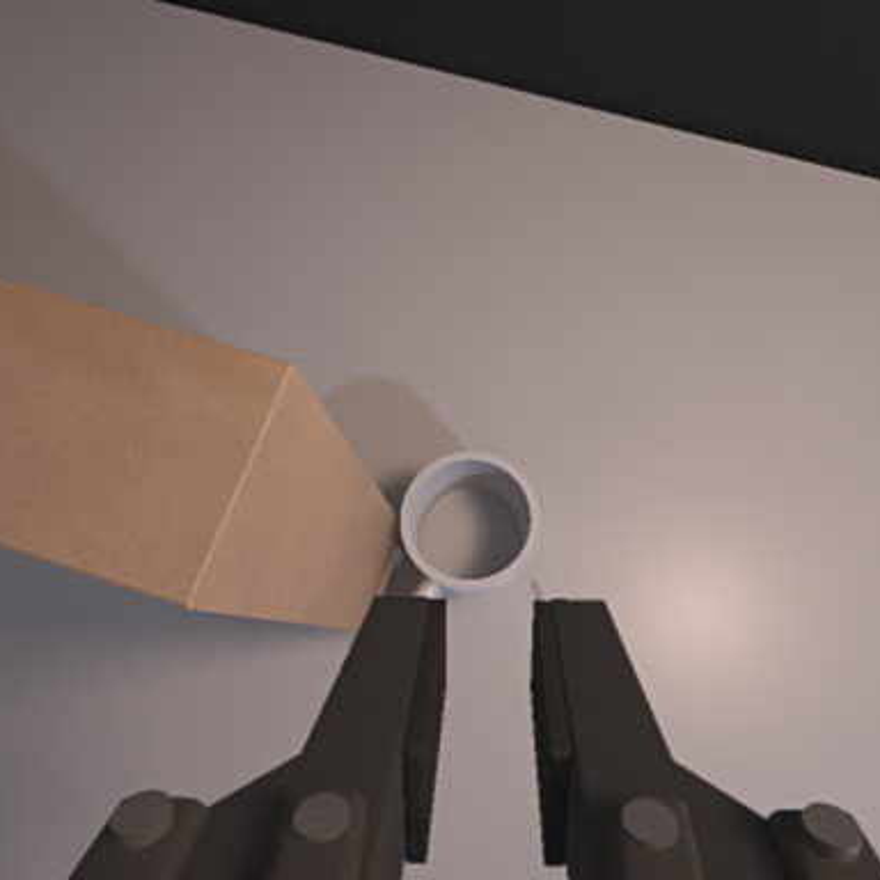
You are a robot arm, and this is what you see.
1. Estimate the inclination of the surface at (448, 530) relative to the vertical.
90°
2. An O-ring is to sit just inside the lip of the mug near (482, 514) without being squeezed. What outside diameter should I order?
6.2 centimetres
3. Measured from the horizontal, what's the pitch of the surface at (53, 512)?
0°
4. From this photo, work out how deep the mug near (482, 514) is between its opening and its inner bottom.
5.6 centimetres
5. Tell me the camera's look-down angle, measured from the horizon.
72°
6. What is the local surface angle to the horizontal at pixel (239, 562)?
90°
